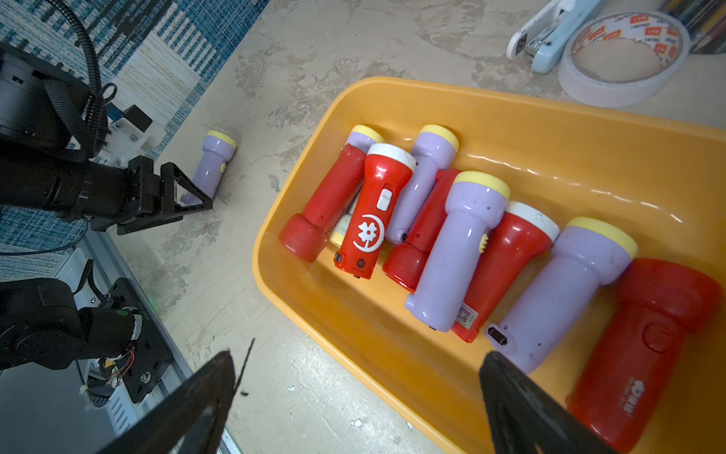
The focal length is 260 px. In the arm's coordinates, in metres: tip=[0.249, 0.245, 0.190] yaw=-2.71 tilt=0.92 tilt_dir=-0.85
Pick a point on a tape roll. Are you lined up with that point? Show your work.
Tape roll: at (654, 29)
Spot straight below the gripper: (423, 354)
Offset right in the picture: about 0.252 m
Offset up in the picture: about 0.275 m
Picture right, in the arm's axes = (cos(yaw), sin(yaw)) = (cos(-2.71), sin(-2.71)) = (-0.908, -0.418)
Picture up, in the arm's axes = (-sin(yaw), cos(yaw)) = (0.418, -0.908)
Move = offset right * picture right + offset up * picture up = 0.252 * (-0.908, -0.418) + 0.275 * (0.418, -0.908) = (-0.114, -0.355) m
New position = tip + move = (0.249, 0.245) + (-0.114, -0.355) = (0.135, -0.110) m
Distance to move = sqrt((-0.114)^2 + (-0.355)^2) = 0.373 m
Lined up (within 0.02 m)? 0.373 >= 0.02, so no
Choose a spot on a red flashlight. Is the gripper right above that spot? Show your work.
Red flashlight: at (389, 163)
Spot straight below the gripper: (423, 354)
Offset right in the picture: about -0.005 m
Offset up in the picture: about 0.150 m
Picture right, in the arm's axes = (cos(yaw), sin(yaw)) = (cos(-2.71), sin(-2.71)) = (-0.908, -0.418)
Picture up, in the arm's axes = (-sin(yaw), cos(yaw)) = (0.418, -0.908)
Move = offset right * picture right + offset up * picture up = -0.005 * (-0.908, -0.418) + 0.150 * (0.418, -0.908) = (0.067, -0.134) m
New position = tip + move = (0.249, 0.245) + (0.067, -0.134) = (0.316, 0.111) m
Distance to move = sqrt(0.067^2 + (-0.134)^2) = 0.150 m
Lined up (within 0.02 m)? 0.150 >= 0.02, so no
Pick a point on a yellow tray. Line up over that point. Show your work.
Yellow tray: at (631, 171)
Spot straight below the gripper: (423, 354)
Offset right in the picture: about 0.184 m
Offset up in the picture: about 0.131 m
Picture right, in the arm's axes = (cos(yaw), sin(yaw)) = (cos(-2.71), sin(-2.71)) = (-0.908, -0.418)
Picture up, in the arm's axes = (-sin(yaw), cos(yaw)) = (0.418, -0.908)
Move = offset right * picture right + offset up * picture up = 0.184 * (-0.908, -0.418) + 0.131 * (0.418, -0.908) = (-0.112, -0.196) m
New position = tip + move = (0.249, 0.245) + (-0.112, -0.196) = (0.137, 0.049) m
Distance to move = sqrt((-0.112)^2 + (-0.196)^2) = 0.226 m
Lined up already (within 0.02 m)? 0.226 >= 0.02, so no
